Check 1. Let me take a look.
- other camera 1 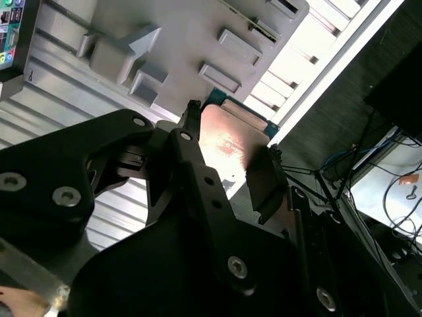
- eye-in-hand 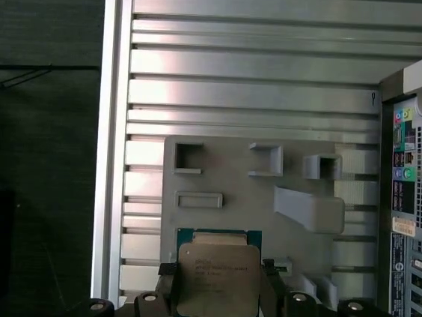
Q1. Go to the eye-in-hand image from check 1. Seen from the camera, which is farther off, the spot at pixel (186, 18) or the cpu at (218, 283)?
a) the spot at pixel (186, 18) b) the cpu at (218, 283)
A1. a) the spot at pixel (186, 18)

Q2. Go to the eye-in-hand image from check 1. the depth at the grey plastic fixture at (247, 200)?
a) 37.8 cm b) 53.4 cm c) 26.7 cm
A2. a) 37.8 cm

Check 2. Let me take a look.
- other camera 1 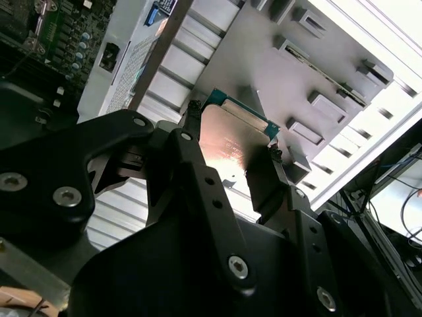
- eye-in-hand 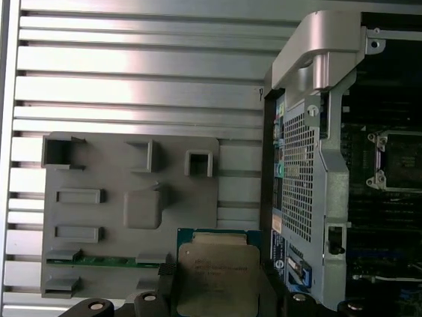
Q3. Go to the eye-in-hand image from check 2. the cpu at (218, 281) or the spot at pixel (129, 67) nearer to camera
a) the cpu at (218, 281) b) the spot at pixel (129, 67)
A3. a) the cpu at (218, 281)

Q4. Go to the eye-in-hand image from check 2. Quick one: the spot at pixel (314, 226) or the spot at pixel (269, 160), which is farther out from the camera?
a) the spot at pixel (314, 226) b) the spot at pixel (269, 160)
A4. b) the spot at pixel (269, 160)

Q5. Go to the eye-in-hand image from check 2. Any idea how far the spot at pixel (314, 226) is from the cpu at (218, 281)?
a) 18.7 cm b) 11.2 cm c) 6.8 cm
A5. b) 11.2 cm

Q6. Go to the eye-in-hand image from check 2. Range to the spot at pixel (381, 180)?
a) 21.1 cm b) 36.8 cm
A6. b) 36.8 cm

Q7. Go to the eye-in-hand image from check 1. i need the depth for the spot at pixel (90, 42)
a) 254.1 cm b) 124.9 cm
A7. b) 124.9 cm

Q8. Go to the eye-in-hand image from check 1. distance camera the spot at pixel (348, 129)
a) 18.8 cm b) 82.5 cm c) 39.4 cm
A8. c) 39.4 cm

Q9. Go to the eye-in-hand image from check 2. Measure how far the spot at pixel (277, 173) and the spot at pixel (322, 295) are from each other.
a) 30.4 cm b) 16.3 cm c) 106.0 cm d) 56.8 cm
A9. b) 16.3 cm

